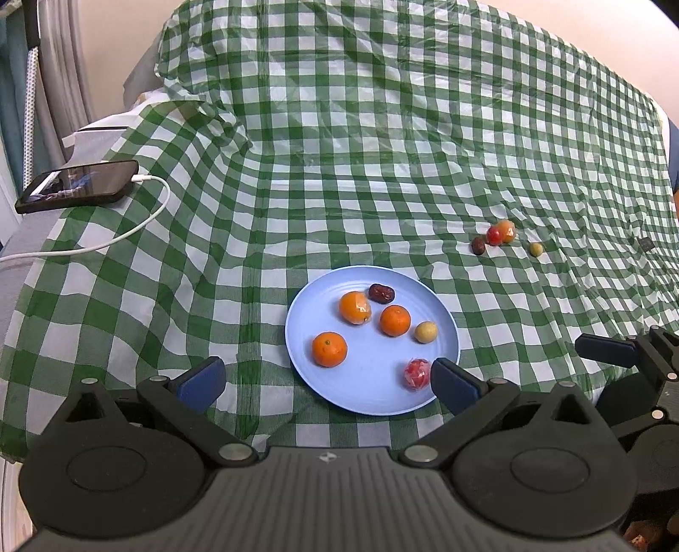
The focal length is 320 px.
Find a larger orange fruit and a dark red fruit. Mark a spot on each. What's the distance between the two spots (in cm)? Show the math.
Larger orange fruit: at (329, 347), depth ≈ 32.0 cm
Dark red fruit: at (380, 294), depth ≈ 39.1 cm
Difference across the image ≈ 8.4 cm
Depth difference = 39.1 − 32.0 = 7.1 cm
Distance = √(difference across the image² + depth difference²) = √(8.4² + 7.1²) = 11.0 cm
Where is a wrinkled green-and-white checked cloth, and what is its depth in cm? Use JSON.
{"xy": [319, 136], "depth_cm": 59.9}
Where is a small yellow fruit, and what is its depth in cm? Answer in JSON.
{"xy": [425, 332], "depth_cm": 35.2}
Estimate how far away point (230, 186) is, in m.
0.503
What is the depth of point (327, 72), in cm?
55.0
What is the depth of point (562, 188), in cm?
61.3
